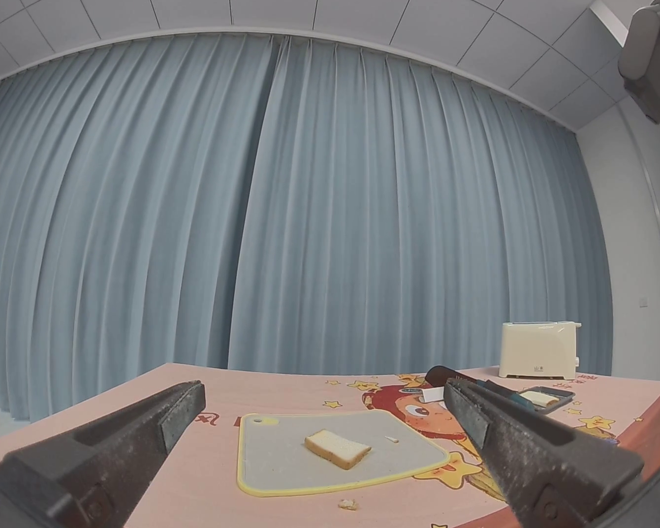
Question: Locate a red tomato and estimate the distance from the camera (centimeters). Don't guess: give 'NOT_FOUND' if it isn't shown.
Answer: NOT_FOUND

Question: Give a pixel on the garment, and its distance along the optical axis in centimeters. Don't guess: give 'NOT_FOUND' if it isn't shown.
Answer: NOT_FOUND

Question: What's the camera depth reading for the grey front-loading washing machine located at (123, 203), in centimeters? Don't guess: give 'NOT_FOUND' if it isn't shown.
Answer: NOT_FOUND

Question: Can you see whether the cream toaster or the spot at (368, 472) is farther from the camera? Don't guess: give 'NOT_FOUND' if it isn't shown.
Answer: The cream toaster is further.

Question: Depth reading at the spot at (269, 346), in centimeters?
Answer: Maybe 113.1 cm.

